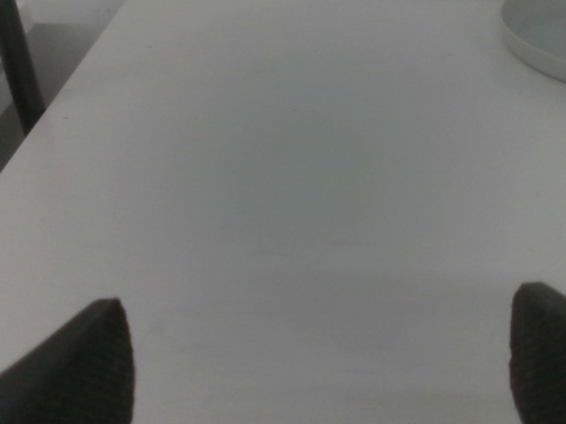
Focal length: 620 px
would 40 centimeters of forward travel leave the gripper short of the dark upright post at 0,22
Answer yes or no. Answer: no
how to center the jaws on the dark upright post at 0,22? left or right, up or down, how much
Roughly is fine. Answer: 19 centimeters left, 1 centimeter up
